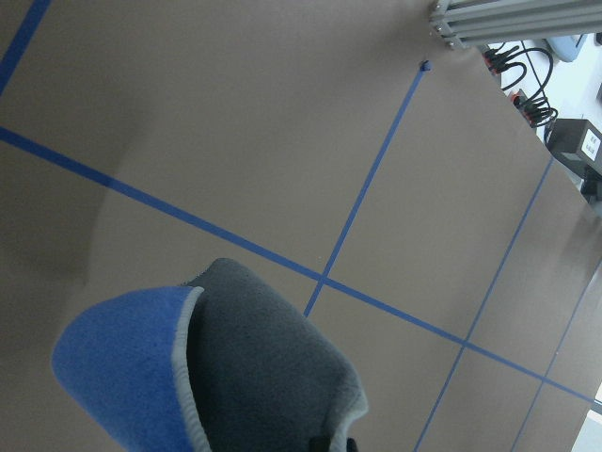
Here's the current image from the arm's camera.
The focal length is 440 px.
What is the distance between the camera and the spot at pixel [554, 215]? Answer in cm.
89.6cm
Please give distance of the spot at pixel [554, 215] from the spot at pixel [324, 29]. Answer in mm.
666mm
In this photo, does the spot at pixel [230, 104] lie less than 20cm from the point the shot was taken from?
nope
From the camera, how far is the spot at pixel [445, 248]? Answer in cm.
71.8cm
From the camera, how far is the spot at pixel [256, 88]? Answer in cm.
46.5cm
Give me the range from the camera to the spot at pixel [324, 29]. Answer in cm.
49.4cm
